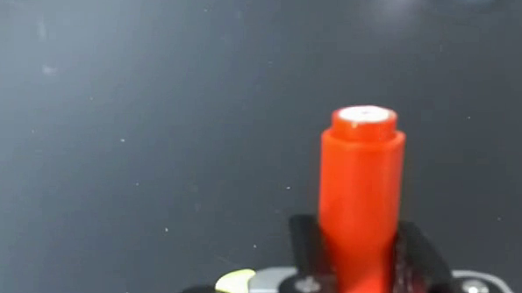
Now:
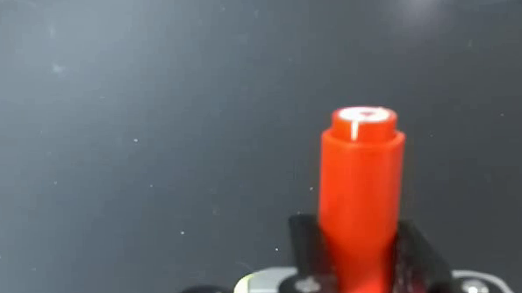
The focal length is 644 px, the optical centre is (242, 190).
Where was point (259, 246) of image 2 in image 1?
[241, 243]
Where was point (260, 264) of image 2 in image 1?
[246, 262]
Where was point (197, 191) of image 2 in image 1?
[181, 189]
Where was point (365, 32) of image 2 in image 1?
[342, 35]
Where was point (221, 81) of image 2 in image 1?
[204, 82]
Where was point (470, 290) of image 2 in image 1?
on the gripper
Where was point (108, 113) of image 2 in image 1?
[96, 113]
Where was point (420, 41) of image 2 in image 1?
[394, 45]
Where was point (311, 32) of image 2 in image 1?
[290, 35]
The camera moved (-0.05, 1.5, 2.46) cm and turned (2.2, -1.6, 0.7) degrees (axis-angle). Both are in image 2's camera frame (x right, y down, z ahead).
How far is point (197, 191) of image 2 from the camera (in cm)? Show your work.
In image 1: (181, 189)
Lens distortion: small
Without the rotation = (181, 189) rotated by (-2.2, 1.6, -0.7) degrees = (199, 214)
Disparity in y = 214 − 191 = 23 px
Pixels from centre = 214 − 190 = 24 px
Depth = (focal length × move down − pixels from centre × move ahead) ÷ disparity = (644 × 1.5 − 24 × 2.46) ÷ 23 = (966 − 59.04) ÷ 23 = 906.96 ÷ 23 = 39.4 cm
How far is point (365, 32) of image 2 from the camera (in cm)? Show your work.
In image 1: (342, 35)
Lens distortion: small
Without the rotation = (342, 35) rotated by (-2.2, 1.6, -0.7) degrees = (358, 59)
Disparity in y = 59 − 32 = 27 px
Pixels from centre = 59 − 190 = -131 px
Depth = (focal length × move down − pixels from centre × move ahead) ÷ disparity = (644 × 1.5 − (-131) × 2.46) ÷ 27 = (966 − (-322.26)) ÷ 27 = 1288.26 ÷ 27 = 47.7 cm
